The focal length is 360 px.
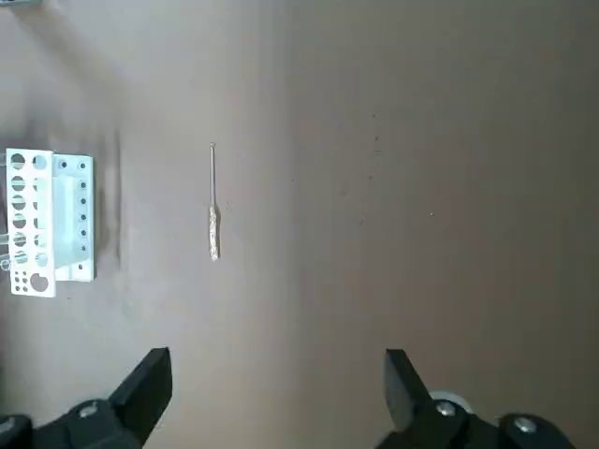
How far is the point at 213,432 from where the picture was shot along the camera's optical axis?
65.4 centimetres

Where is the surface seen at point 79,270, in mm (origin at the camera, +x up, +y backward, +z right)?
(-78, -629, -388)

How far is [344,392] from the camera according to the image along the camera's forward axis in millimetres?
623

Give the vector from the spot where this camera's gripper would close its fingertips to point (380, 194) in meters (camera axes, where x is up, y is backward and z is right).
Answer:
(0.106, -0.424, 0.136)

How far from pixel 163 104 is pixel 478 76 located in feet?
1.64

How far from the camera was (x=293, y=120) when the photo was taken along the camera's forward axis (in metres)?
0.58

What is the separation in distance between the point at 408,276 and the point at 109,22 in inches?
25.27

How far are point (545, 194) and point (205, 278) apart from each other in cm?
56.4

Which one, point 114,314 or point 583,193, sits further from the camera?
point 114,314

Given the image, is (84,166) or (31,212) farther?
(84,166)

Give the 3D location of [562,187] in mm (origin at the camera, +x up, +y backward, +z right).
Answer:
(60, -554, 404)

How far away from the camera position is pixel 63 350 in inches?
26.11

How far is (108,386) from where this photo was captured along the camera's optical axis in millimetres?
663

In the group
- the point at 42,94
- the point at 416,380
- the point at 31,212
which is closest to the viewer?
the point at 416,380

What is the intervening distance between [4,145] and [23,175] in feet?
0.56

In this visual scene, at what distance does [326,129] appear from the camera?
576mm

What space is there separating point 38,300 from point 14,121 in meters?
0.32

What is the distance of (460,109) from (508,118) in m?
0.07

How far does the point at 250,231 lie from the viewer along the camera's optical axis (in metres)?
0.61

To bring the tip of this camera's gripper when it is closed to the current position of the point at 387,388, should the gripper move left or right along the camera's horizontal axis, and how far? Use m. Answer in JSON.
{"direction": "right", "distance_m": 0.040}

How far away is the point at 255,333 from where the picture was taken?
62.6cm

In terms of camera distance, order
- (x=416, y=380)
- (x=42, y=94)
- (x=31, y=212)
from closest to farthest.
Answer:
(x=416, y=380) → (x=31, y=212) → (x=42, y=94)

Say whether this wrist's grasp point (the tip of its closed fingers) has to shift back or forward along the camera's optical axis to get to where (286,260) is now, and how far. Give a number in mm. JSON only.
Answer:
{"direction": "forward", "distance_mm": 450}

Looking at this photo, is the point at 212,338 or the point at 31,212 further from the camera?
the point at 212,338

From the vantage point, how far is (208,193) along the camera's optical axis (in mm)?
605

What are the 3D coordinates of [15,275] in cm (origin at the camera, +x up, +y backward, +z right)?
(-7.4, -53.9, -42.8)

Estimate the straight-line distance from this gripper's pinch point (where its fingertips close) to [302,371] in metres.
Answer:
0.51
